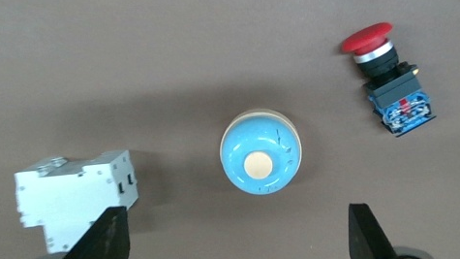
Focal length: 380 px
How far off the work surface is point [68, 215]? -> Roughly 1.4 in
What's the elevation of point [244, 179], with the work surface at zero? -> Roughly 1.4 in
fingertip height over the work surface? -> Roughly 5.5 in
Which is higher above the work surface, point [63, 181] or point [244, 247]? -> Point [63, 181]
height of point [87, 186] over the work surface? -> Roughly 1.4 in
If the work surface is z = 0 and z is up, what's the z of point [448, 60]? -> Roughly 0.0 in
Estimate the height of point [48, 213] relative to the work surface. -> Roughly 1.4 in
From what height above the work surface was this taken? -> Roughly 11.6 in
